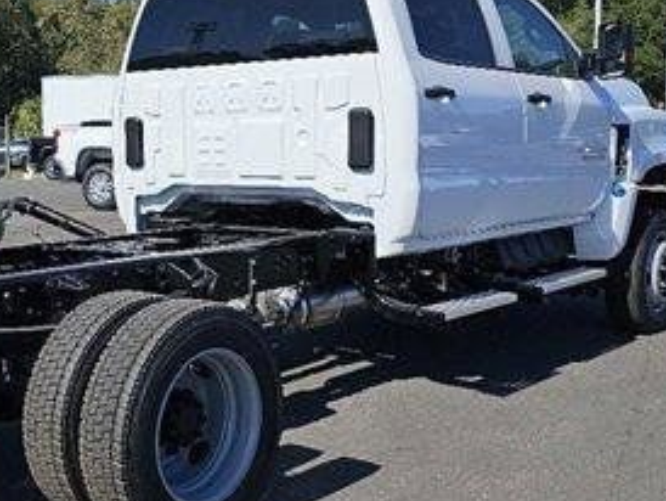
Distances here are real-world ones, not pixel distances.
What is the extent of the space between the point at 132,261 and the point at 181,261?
0.33m

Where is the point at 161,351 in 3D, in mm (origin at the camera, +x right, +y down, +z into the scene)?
(-608, 359, 3886)

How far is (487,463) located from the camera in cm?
517

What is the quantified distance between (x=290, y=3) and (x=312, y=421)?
2.33 meters

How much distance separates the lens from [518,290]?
22.1 ft

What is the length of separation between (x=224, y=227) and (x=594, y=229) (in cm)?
287

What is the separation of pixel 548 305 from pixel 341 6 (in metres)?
4.31

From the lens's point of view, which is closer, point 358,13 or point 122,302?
point 122,302

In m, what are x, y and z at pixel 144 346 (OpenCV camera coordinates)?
(-0.67, 0.34, 3.87)

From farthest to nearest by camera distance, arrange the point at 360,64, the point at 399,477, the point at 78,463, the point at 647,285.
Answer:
the point at 647,285
the point at 360,64
the point at 399,477
the point at 78,463

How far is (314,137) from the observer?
6.03 m

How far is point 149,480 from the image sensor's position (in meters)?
3.78

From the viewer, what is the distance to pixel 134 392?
3750 millimetres

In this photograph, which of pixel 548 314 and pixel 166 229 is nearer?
pixel 166 229

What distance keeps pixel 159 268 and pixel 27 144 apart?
3594 cm

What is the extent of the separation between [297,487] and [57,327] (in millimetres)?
1303

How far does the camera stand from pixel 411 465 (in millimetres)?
5079

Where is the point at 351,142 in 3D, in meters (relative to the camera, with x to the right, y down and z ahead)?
(0.09, -0.57, 5.90)

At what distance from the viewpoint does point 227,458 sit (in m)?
4.32

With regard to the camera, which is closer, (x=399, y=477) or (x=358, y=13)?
(x=399, y=477)

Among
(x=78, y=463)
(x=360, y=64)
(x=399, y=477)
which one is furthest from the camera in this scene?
(x=360, y=64)

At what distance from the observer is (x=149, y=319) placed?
4016 mm

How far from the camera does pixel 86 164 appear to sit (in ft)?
72.6
